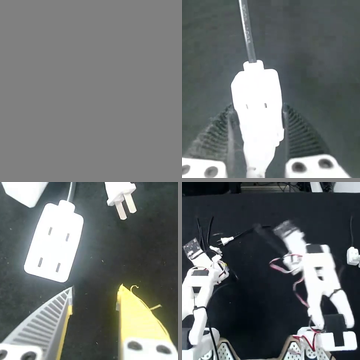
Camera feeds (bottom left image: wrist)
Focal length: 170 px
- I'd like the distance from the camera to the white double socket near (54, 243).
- roughly 0.110 metres
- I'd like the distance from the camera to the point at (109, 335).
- roughly 0.154 metres
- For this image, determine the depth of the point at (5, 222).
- roughly 0.120 metres
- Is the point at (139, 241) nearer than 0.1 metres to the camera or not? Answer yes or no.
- no
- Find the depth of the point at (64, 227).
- roughly 0.112 metres
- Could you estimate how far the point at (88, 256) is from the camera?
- roughly 0.139 metres
